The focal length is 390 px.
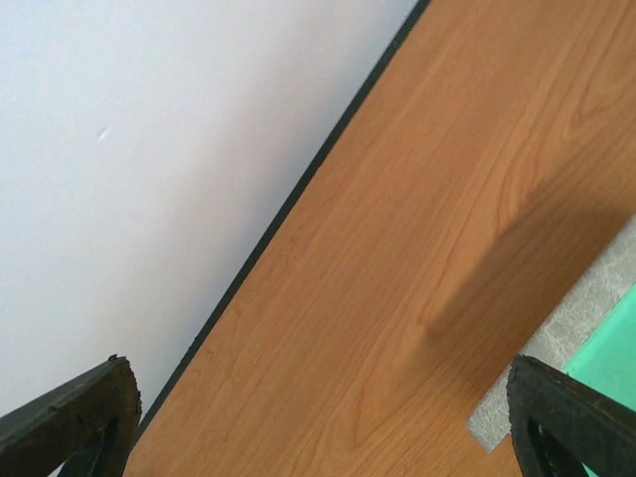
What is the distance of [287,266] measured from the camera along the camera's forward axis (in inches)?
16.05

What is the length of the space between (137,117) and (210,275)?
0.640 feet

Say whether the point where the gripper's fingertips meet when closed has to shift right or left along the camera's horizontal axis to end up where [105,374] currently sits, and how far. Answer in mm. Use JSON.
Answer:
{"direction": "left", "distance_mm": 46}

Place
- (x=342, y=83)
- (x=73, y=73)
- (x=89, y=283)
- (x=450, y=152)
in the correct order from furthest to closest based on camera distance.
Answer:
(x=342, y=83), (x=89, y=283), (x=450, y=152), (x=73, y=73)

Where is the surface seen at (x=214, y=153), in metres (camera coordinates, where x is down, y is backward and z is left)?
(-0.083, -0.375, 0.097)

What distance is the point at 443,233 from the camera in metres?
0.314

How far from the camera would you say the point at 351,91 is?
43.5 cm

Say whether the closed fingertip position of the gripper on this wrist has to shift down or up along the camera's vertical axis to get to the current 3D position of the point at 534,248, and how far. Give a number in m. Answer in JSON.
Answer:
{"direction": "up", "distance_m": 0.028}

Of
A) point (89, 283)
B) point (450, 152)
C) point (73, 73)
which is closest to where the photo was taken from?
point (73, 73)

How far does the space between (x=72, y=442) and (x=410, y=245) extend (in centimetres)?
28.9

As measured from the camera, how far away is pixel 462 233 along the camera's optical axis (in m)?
0.305

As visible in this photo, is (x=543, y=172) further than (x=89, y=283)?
No

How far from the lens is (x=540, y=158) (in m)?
0.285

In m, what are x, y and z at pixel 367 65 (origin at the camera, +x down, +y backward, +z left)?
(-0.194, -0.430, -0.058)

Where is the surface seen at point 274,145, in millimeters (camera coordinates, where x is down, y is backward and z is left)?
(-99, -411, 42)

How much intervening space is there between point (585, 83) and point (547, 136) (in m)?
0.045

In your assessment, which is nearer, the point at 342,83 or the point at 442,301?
the point at 442,301

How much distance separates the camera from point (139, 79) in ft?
0.999

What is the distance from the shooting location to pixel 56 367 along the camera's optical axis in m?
0.392

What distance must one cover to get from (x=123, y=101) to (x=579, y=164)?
0.343 m

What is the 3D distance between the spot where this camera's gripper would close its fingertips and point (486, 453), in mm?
221

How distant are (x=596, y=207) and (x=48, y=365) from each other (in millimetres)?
495

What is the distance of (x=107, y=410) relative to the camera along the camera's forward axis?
0.269ft

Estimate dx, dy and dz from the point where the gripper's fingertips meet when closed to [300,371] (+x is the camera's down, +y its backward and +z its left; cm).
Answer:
(8.7, -26.6, 1.4)

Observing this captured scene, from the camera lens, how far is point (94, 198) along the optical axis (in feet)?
1.082

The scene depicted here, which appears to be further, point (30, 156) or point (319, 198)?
point (319, 198)

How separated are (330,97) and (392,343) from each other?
266 mm
